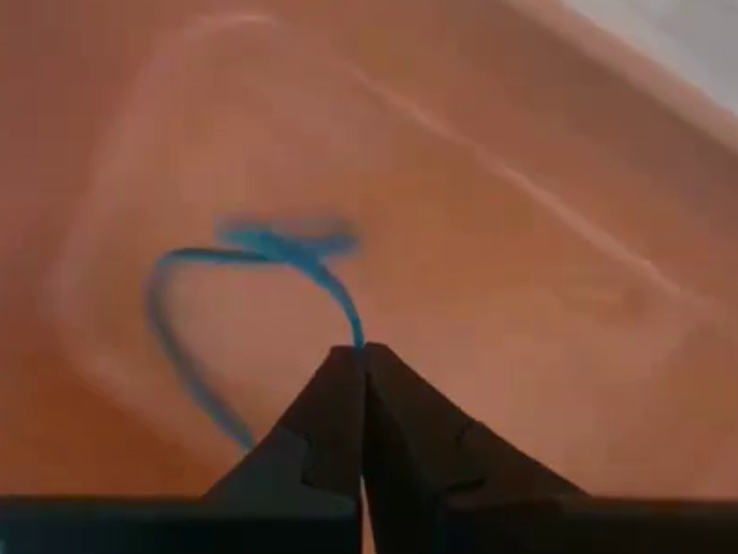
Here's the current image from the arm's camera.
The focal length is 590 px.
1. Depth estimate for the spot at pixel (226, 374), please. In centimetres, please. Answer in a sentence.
From where the picture was taken, the spot at pixel (226, 374) is about 16.1 cm away.
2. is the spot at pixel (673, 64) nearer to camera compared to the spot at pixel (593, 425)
yes
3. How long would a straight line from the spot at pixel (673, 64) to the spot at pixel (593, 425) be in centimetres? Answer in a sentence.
The direct distance between the spot at pixel (673, 64) and the spot at pixel (593, 425) works out to 8.4 cm.
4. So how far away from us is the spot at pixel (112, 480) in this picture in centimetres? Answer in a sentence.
The depth of the spot at pixel (112, 480) is 14.7 cm.
